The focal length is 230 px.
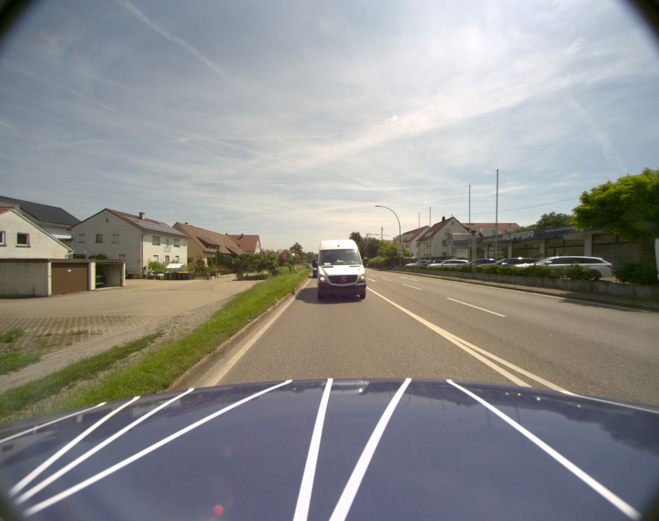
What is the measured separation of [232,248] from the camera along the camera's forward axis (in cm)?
6294

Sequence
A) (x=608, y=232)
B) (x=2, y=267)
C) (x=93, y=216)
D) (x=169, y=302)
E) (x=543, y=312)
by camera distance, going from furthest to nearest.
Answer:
(x=93, y=216) > (x=2, y=267) > (x=169, y=302) > (x=608, y=232) > (x=543, y=312)

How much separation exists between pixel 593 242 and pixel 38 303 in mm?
40496

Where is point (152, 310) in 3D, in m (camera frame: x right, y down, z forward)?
(-8.22, 2.18, 10.69)

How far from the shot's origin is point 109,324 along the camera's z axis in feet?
26.8

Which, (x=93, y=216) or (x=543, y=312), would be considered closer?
(x=543, y=312)

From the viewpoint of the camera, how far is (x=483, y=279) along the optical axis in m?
15.3

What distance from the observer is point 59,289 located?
16129mm

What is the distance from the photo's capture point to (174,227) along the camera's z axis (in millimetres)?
46781

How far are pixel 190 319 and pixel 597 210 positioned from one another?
1532 centimetres

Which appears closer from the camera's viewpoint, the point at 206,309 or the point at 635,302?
the point at 635,302

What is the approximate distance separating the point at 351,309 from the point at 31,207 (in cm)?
4838

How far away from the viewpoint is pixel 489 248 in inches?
1255

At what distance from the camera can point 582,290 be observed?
921 centimetres

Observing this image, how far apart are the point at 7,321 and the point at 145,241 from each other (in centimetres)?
2651

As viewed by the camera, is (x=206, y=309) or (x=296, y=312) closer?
(x=296, y=312)

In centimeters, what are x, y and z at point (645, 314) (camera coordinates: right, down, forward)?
(850, 137, 624)

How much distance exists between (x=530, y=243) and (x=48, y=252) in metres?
45.7

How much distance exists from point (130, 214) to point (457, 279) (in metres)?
43.5

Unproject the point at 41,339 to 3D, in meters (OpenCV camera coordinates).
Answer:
(-8.15, 2.15, 6.52)

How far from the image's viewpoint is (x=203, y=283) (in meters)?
26.0

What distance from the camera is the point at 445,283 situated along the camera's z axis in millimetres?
15744

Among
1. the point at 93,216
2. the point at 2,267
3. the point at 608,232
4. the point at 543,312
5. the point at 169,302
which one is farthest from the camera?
the point at 93,216
